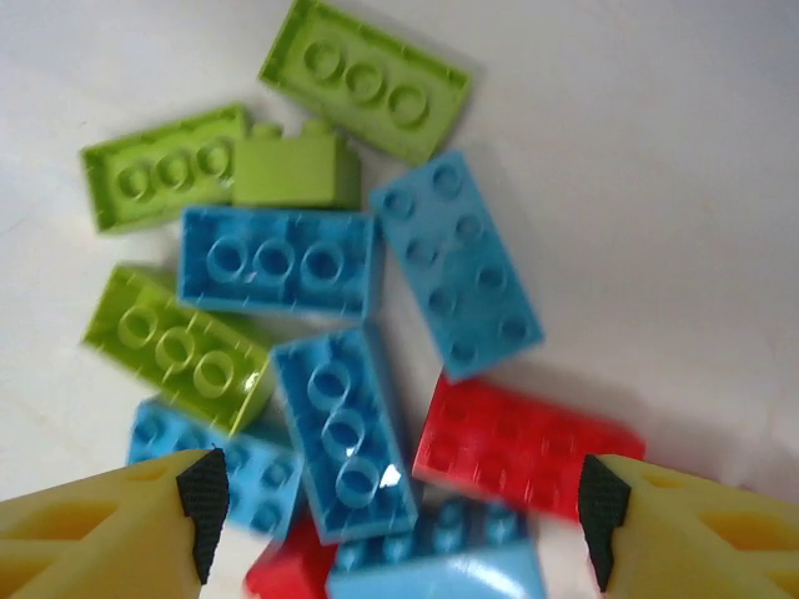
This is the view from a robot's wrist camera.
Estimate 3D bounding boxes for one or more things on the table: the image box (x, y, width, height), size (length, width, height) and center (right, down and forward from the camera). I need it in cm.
1. green toy brick: [232, 120, 129, 90]; [3.3, 2.5, 3.1]; [-3.0, -4.1, 15.7] cm

